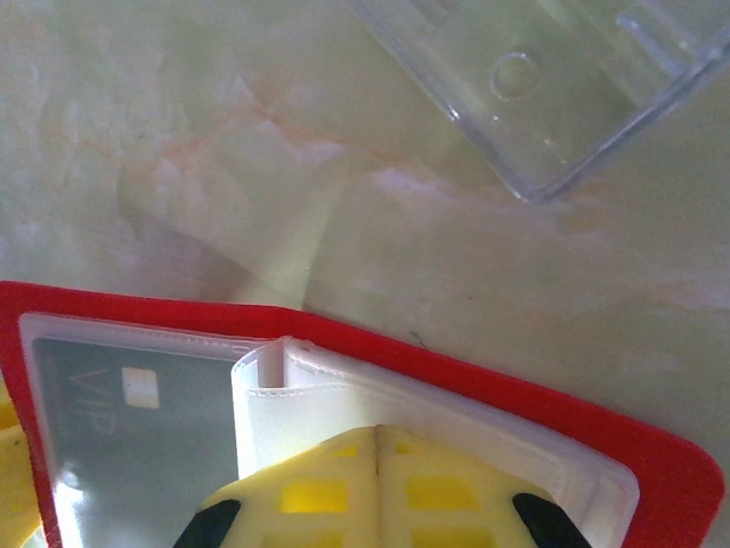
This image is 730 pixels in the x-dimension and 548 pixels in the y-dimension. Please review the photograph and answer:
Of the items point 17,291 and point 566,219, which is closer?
point 566,219

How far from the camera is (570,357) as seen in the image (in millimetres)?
79

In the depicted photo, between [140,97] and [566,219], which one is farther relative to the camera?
[140,97]

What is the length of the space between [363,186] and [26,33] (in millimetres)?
118

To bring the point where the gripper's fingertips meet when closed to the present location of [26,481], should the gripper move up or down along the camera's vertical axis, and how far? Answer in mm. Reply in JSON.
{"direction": "down", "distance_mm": 28}

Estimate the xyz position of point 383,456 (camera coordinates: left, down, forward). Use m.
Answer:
(-0.003, 0.031, 0.077)

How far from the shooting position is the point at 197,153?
10.9cm

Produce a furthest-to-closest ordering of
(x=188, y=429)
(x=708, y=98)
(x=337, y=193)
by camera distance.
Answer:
(x=188, y=429)
(x=337, y=193)
(x=708, y=98)

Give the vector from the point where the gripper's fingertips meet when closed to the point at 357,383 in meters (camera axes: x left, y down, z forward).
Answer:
(0.004, -0.014, 0.000)

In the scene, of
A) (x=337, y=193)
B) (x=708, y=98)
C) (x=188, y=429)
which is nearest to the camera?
(x=708, y=98)

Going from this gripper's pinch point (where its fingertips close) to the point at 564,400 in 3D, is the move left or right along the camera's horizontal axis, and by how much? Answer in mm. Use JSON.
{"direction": "right", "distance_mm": 34}

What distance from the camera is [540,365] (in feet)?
0.269

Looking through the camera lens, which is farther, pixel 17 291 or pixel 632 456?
pixel 17 291

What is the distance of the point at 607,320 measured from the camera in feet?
0.245

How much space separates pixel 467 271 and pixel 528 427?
31mm

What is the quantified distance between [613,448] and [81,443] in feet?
0.463

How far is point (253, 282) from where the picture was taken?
0.363 ft

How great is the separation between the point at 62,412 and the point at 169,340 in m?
0.052

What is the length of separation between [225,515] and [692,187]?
0.082m

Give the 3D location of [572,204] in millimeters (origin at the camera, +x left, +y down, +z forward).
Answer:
(-34, -11, 73)

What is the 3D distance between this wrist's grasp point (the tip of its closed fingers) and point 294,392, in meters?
0.022

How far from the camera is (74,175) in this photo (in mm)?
135

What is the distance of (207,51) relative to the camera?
0.327 feet

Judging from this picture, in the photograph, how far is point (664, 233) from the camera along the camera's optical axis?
6.8cm

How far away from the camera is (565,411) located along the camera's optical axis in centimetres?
8.0

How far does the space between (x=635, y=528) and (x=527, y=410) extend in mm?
28

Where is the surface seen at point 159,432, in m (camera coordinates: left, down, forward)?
(0.057, 0.043, 0.120)
